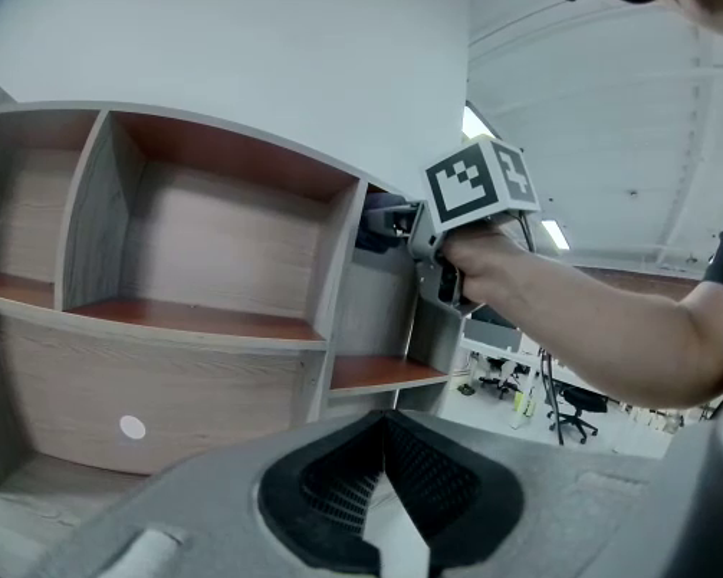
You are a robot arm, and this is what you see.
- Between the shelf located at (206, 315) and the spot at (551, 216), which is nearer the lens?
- the shelf located at (206, 315)
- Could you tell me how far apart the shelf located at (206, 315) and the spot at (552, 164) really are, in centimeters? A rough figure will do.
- approx. 308cm
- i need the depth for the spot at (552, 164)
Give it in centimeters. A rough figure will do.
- approx. 172cm
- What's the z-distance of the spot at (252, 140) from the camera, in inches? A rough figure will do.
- approx. 8in
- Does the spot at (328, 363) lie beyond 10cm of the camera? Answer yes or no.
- yes
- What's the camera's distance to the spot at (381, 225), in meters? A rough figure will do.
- approx. 0.25m
